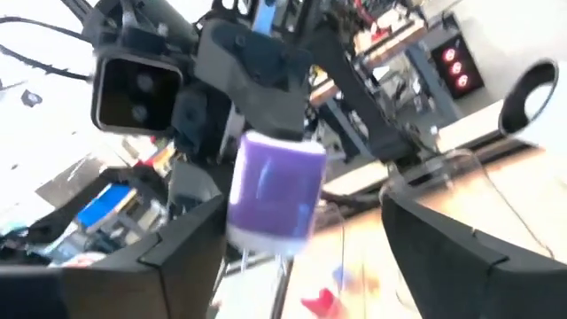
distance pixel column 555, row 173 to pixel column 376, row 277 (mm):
339
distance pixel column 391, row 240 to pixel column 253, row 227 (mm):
48
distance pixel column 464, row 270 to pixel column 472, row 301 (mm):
7
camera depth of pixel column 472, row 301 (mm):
63
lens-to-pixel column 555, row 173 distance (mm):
460
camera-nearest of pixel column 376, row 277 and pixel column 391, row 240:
pixel column 391, row 240
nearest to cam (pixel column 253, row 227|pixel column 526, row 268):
pixel column 526, row 268
